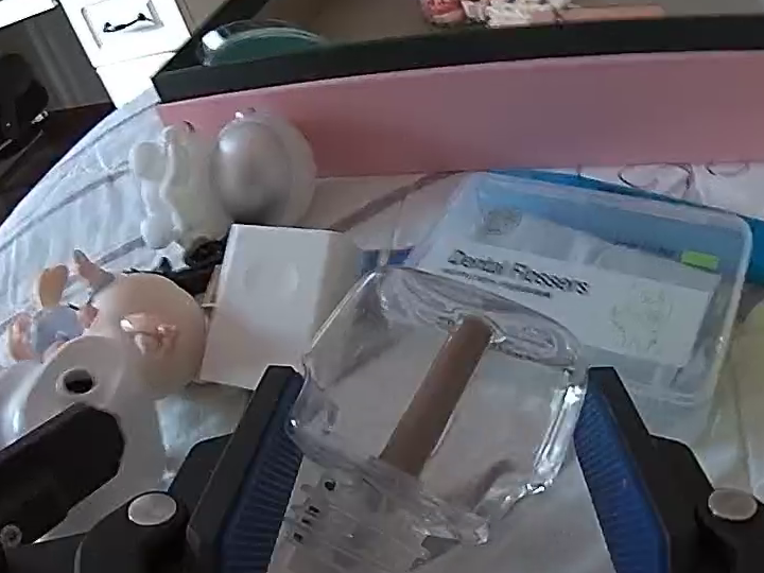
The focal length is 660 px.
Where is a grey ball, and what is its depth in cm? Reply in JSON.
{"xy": [263, 161], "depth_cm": 23.6}
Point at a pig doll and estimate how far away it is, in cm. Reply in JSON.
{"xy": [140, 331], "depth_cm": 17.1}
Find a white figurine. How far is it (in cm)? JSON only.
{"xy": [177, 185], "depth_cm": 22.8}
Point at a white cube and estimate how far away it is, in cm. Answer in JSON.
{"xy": [278, 299], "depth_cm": 18.0}
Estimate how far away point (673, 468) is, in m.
0.082
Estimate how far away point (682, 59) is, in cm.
20.2
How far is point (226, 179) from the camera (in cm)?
23.7
